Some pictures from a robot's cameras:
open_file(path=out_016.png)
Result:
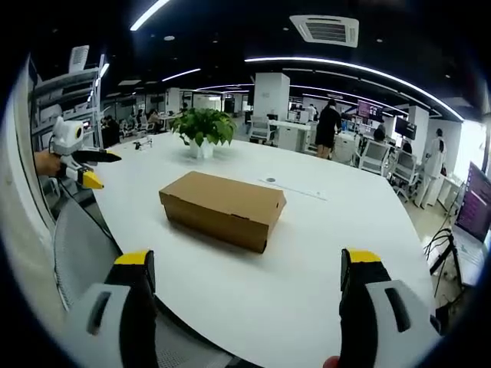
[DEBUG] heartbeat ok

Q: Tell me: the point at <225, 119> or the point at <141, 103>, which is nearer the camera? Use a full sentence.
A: In this photo, of the point at <225, 119> and the point at <141, 103>, the one closer to the camera is the point at <225, 119>.
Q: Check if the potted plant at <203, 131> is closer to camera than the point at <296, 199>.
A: no
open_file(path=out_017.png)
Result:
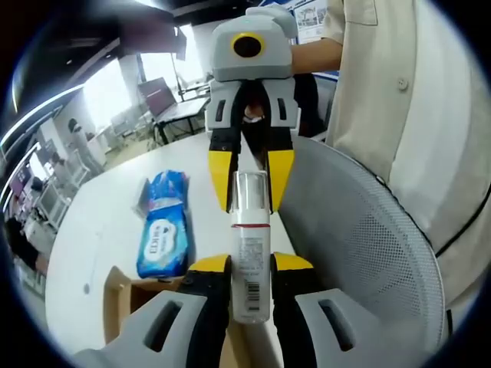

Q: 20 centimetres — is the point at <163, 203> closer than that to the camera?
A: no
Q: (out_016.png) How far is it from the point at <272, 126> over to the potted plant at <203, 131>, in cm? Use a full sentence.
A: The distance of the point at <272, 126> from the potted plant at <203, 131> is about 295 centimetres.
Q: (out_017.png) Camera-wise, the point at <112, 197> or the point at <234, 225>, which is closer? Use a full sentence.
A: Of the point at <112, 197> and the point at <234, 225>, the shallower in depth is the point at <234, 225>.
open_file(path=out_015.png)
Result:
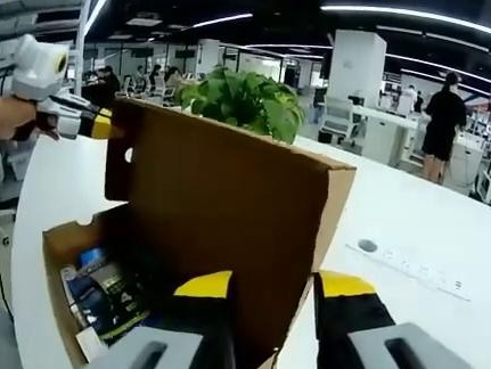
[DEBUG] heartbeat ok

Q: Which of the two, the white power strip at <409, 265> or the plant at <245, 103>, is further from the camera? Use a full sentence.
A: Seen from the camera, of the white power strip at <409, 265> and the plant at <245, 103> the further one is the plant.
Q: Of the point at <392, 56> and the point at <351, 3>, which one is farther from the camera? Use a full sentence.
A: Of the point at <351, 3> and the point at <392, 56>, the more remote from the camera is the point at <392, 56>.
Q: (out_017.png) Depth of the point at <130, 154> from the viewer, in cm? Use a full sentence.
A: The camera's distance to the point at <130, 154> comes out to 276 centimetres.
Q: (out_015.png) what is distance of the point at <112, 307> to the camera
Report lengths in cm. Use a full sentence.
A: The distance from the camera to the point at <112, 307> is 21 centimetres.
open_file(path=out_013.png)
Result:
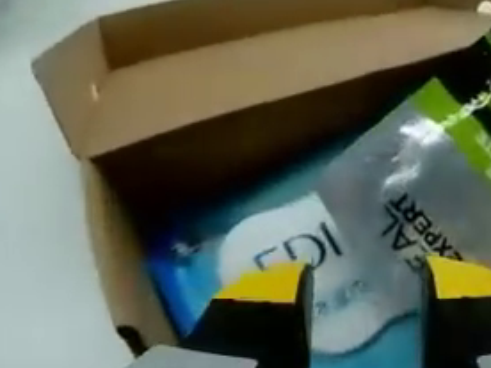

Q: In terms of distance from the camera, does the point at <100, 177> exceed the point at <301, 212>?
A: no
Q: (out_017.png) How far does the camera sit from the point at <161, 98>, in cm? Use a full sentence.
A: The point at <161, 98> has a depth from the camera of 76 centimetres.
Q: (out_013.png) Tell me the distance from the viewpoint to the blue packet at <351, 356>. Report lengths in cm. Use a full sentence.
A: The camera depth at the blue packet at <351, 356> is 15 centimetres.
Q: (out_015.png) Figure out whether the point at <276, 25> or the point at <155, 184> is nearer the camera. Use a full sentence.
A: The point at <155, 184> and the point at <276, 25> differ in depth, and the closer of them is the point at <155, 184>.
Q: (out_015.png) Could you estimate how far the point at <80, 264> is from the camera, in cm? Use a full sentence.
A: The point at <80, 264> is at a depth of 28 centimetres.
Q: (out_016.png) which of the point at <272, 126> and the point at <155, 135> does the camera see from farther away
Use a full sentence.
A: As for the point at <272, 126> and the point at <155, 135>, the farther away is the point at <272, 126>.
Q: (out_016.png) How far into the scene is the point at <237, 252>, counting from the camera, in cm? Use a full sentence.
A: The camera depth at the point at <237, 252> is 34 centimetres.
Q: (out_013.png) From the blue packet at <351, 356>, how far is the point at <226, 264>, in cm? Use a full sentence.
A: The distance from the blue packet at <351, 356> to the point at <226, 264> is 7 centimetres.
